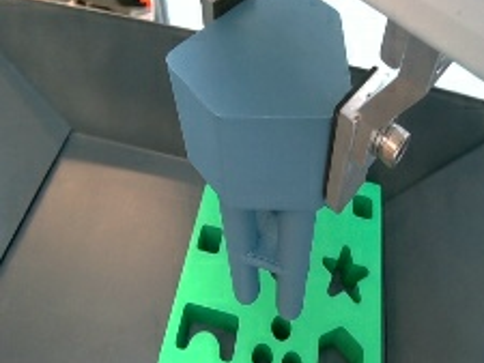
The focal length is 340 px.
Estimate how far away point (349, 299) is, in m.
0.386
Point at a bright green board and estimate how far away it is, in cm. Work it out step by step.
Pixel: (265, 359)
Endpoints: (173, 309), (379, 309)
Span in the image = 379 - 173 = 206 px
Real span ≈ 23.2 cm
Depth = focal length × real span / span in the image = 340 × 23.2 / 206 = 38.3 cm
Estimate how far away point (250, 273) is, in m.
0.213
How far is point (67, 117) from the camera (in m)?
0.517
